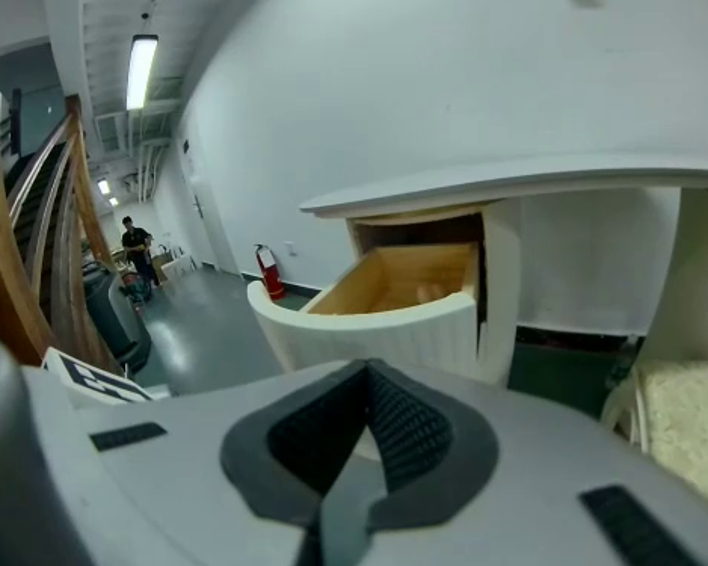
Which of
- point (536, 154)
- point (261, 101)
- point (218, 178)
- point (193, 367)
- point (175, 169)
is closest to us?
point (536, 154)

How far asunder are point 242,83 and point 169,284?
3.592m

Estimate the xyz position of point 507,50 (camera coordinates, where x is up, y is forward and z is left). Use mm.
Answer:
(689, 380, -467)

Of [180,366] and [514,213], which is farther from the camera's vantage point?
[180,366]

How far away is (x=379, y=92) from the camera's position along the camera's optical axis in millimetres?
698

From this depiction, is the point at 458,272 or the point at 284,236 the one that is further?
the point at 284,236

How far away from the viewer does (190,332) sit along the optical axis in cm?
182.4

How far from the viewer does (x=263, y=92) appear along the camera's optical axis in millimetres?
1055

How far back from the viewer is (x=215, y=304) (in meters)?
2.192

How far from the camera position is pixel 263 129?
1201mm

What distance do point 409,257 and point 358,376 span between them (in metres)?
0.362

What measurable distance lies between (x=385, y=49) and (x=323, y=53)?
340 mm

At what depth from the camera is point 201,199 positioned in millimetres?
2472

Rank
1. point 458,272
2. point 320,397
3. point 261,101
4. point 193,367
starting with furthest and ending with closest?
point 193,367
point 261,101
point 458,272
point 320,397

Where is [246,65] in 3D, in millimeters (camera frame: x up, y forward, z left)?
(1392, 1026, 753)

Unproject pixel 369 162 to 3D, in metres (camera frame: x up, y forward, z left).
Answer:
(0.518, 0.890, -0.061)

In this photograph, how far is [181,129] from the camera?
2.118 meters

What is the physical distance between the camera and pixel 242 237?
6.826 ft

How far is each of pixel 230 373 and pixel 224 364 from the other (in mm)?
121

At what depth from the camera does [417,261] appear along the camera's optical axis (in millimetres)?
437

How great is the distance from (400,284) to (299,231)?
3.650 ft

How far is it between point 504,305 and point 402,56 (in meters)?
0.894
